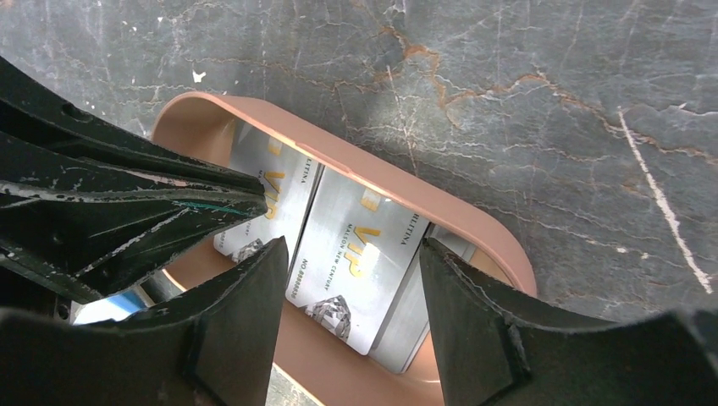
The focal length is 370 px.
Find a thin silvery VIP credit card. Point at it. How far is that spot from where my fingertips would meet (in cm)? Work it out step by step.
Where the fingertips would meet: at (353, 245), depth ~ 15.0 cm
Thin silvery VIP credit card: at (362, 234), depth ~ 16.8 cm
Forward = object depth - fingertip depth = 16.8 - 15.0 = 1.8 cm
Right of the fingertips ~ 0.4 cm
Down from the fingertips ~ -0.3 cm
Distance = sqrt(forward**2 + right**2 + down**2) = sqrt(1.8**2 + 0.4**2 + (-0.3)**2) = 1.9 cm
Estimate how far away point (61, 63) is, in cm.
28.1
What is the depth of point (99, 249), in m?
0.146
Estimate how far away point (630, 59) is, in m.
0.122
